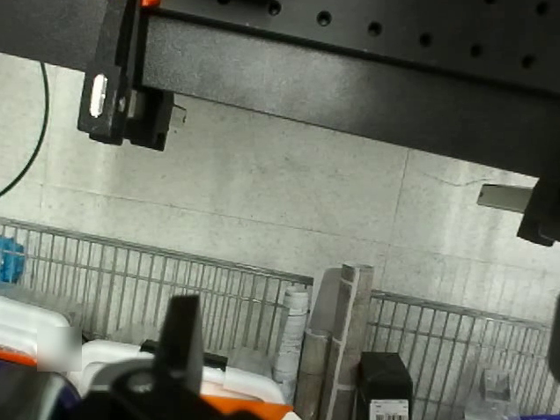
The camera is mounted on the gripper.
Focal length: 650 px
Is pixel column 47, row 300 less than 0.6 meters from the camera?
no

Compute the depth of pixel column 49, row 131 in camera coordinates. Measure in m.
1.083

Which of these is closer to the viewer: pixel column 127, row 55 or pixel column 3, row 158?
pixel column 127, row 55

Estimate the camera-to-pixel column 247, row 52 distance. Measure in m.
0.335

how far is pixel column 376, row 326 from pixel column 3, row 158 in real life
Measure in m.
0.684

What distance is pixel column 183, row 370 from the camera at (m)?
0.124

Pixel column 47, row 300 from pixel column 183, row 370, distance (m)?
1.023

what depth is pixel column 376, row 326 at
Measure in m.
1.014

